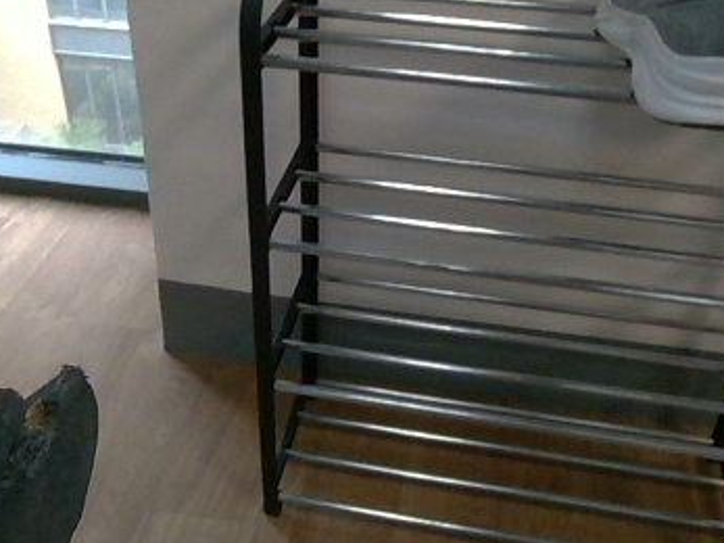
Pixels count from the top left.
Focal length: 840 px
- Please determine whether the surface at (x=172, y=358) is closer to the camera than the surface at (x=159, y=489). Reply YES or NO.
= NO
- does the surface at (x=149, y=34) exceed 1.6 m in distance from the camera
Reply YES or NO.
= NO
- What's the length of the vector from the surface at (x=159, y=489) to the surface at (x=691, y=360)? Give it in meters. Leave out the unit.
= 0.543
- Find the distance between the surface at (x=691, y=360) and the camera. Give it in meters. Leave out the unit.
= 0.814
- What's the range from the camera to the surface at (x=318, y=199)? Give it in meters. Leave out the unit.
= 0.819
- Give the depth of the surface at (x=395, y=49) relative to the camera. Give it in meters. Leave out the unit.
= 0.683
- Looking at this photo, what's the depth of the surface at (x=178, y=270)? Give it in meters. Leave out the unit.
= 0.910
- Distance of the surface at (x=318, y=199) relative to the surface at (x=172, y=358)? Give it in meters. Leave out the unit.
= 0.324
